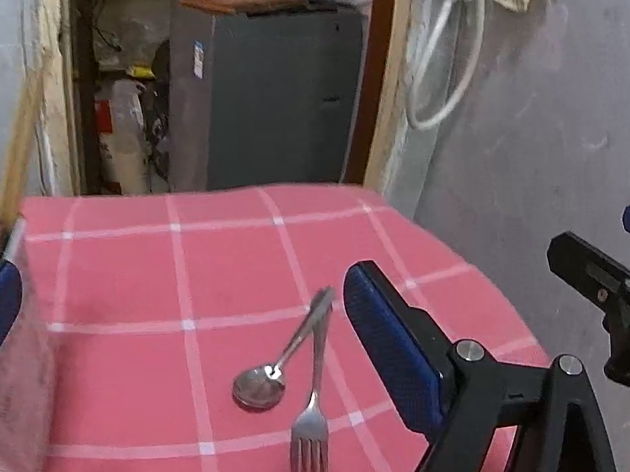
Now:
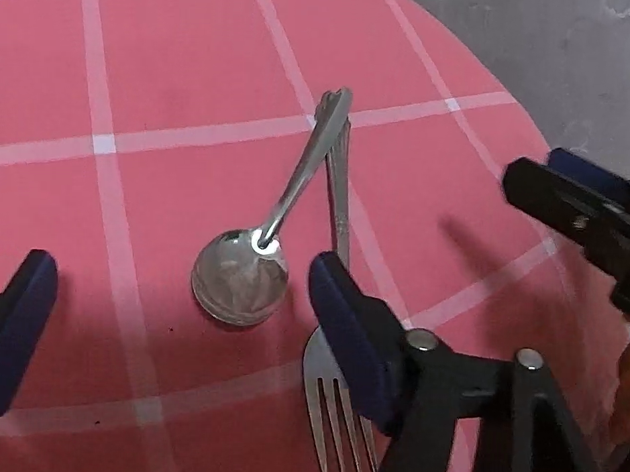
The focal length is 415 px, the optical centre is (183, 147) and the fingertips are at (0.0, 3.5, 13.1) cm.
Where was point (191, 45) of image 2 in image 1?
[237, 267]
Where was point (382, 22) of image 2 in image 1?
[366, 236]
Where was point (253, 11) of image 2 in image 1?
[276, 241]
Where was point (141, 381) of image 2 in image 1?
[204, 434]
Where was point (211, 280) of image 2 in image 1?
[243, 387]
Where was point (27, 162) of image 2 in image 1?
[145, 332]
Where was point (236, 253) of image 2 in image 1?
[257, 375]
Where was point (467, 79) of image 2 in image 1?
[428, 263]
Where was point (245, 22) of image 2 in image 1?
[270, 249]
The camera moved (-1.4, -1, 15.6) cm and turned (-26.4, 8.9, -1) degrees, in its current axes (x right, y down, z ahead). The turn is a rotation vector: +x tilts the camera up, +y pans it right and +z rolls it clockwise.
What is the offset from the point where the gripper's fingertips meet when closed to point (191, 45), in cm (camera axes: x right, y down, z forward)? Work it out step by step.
In image 1: (237, 267)
Lens distortion: too large to triangulate
Depth ≈ 21.0 cm
Right of the camera = (x − centre x) × depth / focal length = (191 − 183) × 21.0 / 415 = 0.4 cm
Down from the camera = (y − centre y) × depth / focal length = (45 − 147) × 21.0 / 415 = -5.2 cm
From the fingertips = (right, down, depth) − fingertips = (0.4, -5.2, 21.0) − (0.0, 3.5, 13.1) = (0.4, -8.7, 7.9) cm
If I closed now, would that point be between the fingertips? no
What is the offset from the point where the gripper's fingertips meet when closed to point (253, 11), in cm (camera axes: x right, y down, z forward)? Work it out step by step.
In image 1: (276, 241)
Lens distortion: small
Corrected for the turn = (276, 241) rotated by (26.4, -8.9, 1) degrees = (209, 47)
Shift in x = 209 − 253 = -44 px
Pixels from centre = 209 − 183 = 26 px
Depth = (focal length × move right − pixels from centre × move ahead) / shift = (415 × (-1.4) − 26 × 15.6) / (-44) = (-581 − 405.6) / (-44) = -986.6 / (-44) = 22.4 cm
Right of the camera ≈ 4.0 cm
Down from the camera ≈ -7.8 cm
From the fingertips = (right, down, depth) − fingertips = (4.0, -7.8, 22.4) − (0.0, 3.5, 13.1) = (4.0, -11.3, 9.3) cm
If I closed now, would that point be between the fingertips? no
